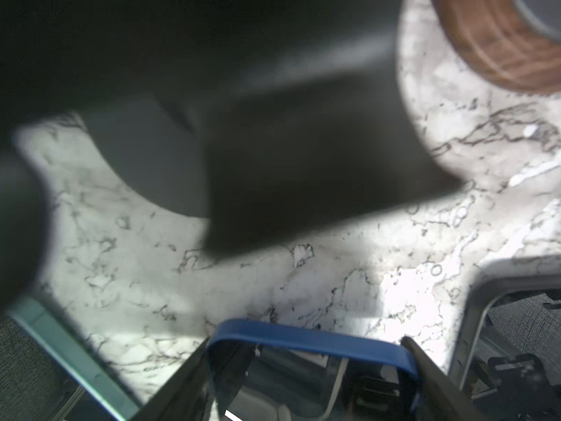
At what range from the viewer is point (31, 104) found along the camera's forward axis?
0.238 feet

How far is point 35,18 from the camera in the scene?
0.218 ft

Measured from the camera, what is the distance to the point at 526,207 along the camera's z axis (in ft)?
0.272

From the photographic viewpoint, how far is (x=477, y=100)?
2.81 inches

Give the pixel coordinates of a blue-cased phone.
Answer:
(309,337)

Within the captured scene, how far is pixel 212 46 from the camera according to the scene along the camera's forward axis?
68 mm

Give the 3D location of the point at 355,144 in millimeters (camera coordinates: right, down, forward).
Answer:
(25, -21, 77)

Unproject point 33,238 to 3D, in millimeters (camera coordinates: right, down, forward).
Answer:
(-82, 9, 88)

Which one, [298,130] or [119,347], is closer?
[298,130]

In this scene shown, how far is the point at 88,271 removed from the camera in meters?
0.093

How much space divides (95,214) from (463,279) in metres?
0.143

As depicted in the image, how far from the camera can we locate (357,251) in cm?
8.9

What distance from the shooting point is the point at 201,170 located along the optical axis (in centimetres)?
8.0

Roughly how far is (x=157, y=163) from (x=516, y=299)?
14.6 centimetres

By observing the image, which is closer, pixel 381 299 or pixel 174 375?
pixel 174 375

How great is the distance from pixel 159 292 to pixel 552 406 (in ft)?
0.679

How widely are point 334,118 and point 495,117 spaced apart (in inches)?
2.16
